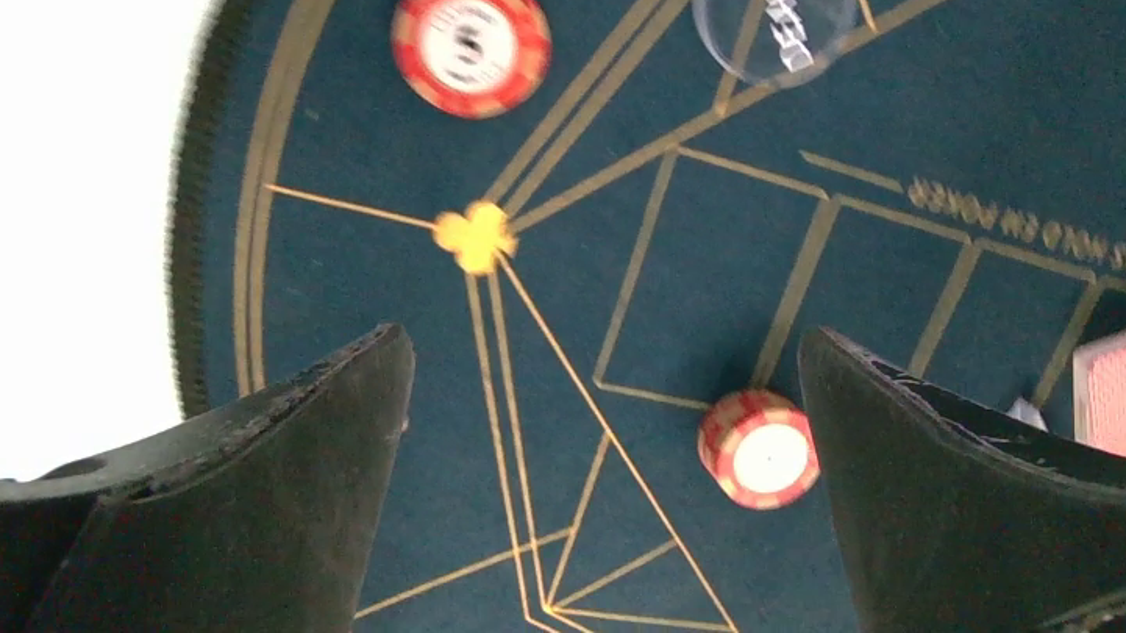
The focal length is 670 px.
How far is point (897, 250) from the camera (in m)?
0.247
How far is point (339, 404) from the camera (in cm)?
10.9
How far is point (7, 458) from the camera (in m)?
0.216
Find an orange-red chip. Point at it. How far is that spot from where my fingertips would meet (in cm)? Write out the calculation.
Where the fingertips would meet: at (599, 339), depth ≈ 14.9 cm
Orange-red chip: at (470, 32), depth ≈ 19.0 cm
Ahead = object depth - fingertip depth = 19.0 - 14.9 = 4.1 cm
Right of the fingertips ≈ -3.7 cm
Down from the fingertips ≈ -8.2 cm
Straight-line distance = √(ahead² + right² + down²) = √(4.1² + (-3.7)² + (-8.2)²) = 9.9 cm
